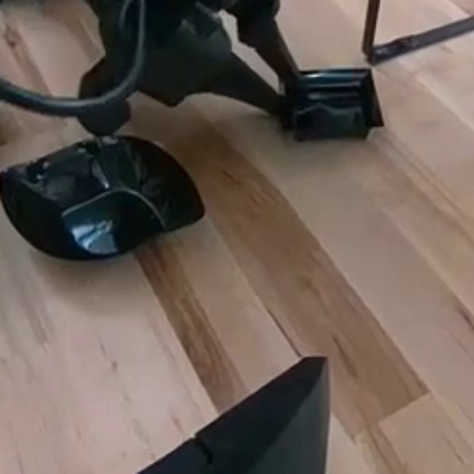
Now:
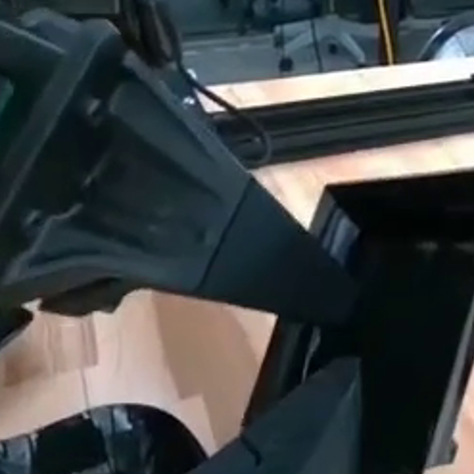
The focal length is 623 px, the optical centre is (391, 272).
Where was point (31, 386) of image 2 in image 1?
[17, 142]
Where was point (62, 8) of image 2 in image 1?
out of view
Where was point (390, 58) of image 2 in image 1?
out of view
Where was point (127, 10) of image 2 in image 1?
out of view
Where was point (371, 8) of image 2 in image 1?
out of view
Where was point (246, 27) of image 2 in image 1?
out of view
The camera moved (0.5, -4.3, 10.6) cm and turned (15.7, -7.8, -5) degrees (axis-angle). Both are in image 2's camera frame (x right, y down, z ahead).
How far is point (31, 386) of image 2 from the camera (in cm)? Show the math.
Same point in image 1: (17, 142)
Lens distortion: too large to triangulate
Depth ≈ 30.2 cm
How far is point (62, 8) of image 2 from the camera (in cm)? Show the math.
Same point in image 1: out of view, so can't triangulate
Depth ≈ 37.3 cm
